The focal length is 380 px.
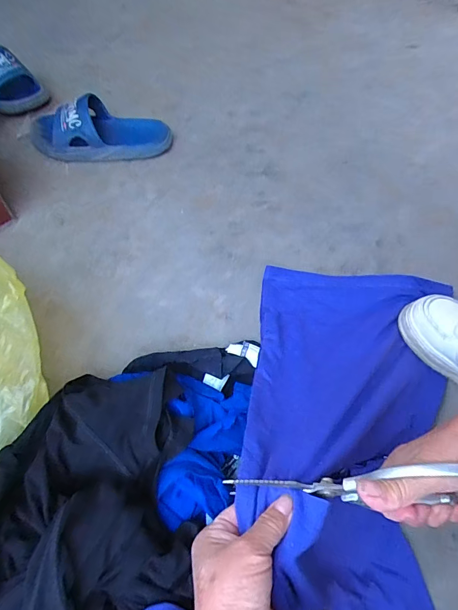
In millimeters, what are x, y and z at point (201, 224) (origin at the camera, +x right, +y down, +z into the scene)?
(-47, -140, 655)

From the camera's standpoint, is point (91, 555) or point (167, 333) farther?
point (167, 333)

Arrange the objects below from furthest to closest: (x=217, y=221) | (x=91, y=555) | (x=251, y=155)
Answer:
(x=251, y=155) → (x=217, y=221) → (x=91, y=555)

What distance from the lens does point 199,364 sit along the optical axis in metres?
0.47

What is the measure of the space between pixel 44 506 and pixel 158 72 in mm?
917

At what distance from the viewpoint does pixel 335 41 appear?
38.67 inches

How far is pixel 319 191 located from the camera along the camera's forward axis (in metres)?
0.71

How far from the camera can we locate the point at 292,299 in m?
0.57

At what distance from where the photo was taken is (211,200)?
685mm

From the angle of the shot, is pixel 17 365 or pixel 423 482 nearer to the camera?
pixel 423 482

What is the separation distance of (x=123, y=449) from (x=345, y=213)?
1.734 feet

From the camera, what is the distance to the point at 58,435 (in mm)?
377

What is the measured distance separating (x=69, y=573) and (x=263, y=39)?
1131 mm

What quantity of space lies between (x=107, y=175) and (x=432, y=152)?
2.133 feet

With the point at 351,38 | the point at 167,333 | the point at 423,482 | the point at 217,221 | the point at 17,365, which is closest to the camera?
the point at 423,482

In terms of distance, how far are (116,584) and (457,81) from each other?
114.6cm

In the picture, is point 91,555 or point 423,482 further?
point 91,555

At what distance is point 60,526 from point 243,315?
1.127 ft

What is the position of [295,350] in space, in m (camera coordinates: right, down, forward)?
(0.088, 0.060, 0.501)

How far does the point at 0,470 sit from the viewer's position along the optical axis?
35.5cm

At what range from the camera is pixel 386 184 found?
721mm

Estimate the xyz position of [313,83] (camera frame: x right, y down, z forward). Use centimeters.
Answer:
(19.5, -51.5, 87.6)

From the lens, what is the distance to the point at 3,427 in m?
0.38
